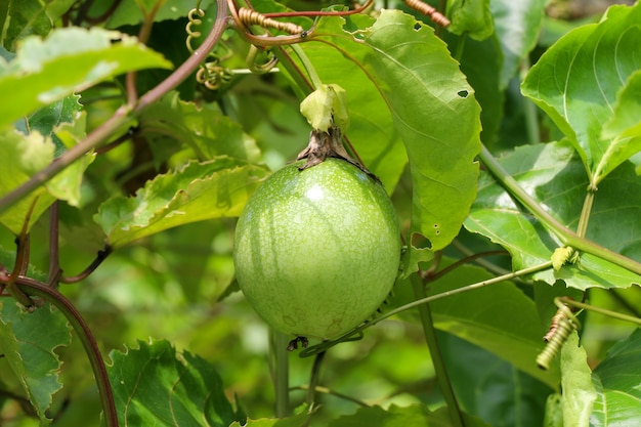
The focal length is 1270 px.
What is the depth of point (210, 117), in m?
0.562
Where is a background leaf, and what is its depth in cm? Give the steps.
Location: (179, 199)
Opposite edges: (101, 225), (265, 170)
Size in pixels = sqrt((265 - 101)^2 + (225 - 170)^2) = 173 px
Actual size ≈ 7.0 cm
Depth = focal length * actual size / size in pixels = 1270 * 7.0 / 173 = 51.4 cm
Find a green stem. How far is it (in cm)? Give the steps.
Location: (421, 302)
Opposite edges: (300, 353), (550, 261)
Size in pixels = sqrt((550 - 300)^2 + (353 - 261)^2) = 266 px
Actual size ≈ 10.1 cm
Depth = focal length * actual size / size in pixels = 1270 * 10.1 / 266 = 48.2 cm
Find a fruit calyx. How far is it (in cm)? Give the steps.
Location: (328, 150)
Opposite edges: (307, 144), (378, 178)
Size in pixels = sqrt((378 - 307)^2 + (178 - 144)^2) = 79 px
Actual size ≈ 2.9 cm
Depth = focal length * actual size / size in pixels = 1270 * 2.9 / 79 = 46.6 cm
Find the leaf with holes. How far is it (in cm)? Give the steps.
Location: (414, 111)
Opposite edges: (369, 18), (463, 219)
Size in pixels = sqrt((463 - 369)^2 + (219 - 18)^2) = 222 px
Actual size ≈ 8.0 cm
Depth = focal length * actual size / size in pixels = 1270 * 8.0 / 222 = 45.8 cm
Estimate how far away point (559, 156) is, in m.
0.533
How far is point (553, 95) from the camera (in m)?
0.518
